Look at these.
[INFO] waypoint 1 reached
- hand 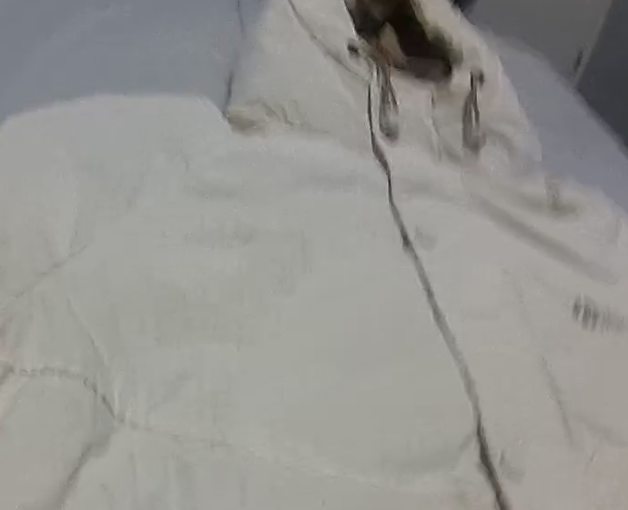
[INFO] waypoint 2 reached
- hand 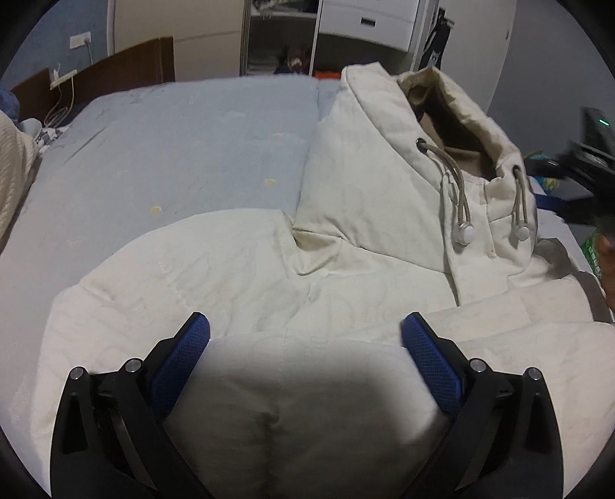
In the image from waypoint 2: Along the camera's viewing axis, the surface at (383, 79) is 6.2 inches out.
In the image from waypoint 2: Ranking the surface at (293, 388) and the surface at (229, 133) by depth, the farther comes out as the surface at (229, 133).
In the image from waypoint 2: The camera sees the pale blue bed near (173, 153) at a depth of 9.3 inches.
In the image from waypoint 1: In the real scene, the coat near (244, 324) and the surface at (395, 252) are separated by 4.7 inches, point to point.
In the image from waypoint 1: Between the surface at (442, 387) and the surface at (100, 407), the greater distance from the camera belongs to the surface at (442, 387).
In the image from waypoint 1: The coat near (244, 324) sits 9.3 inches from the camera.
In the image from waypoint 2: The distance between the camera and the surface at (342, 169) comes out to 5.8 inches.
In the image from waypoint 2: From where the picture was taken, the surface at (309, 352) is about 3.8 inches away.
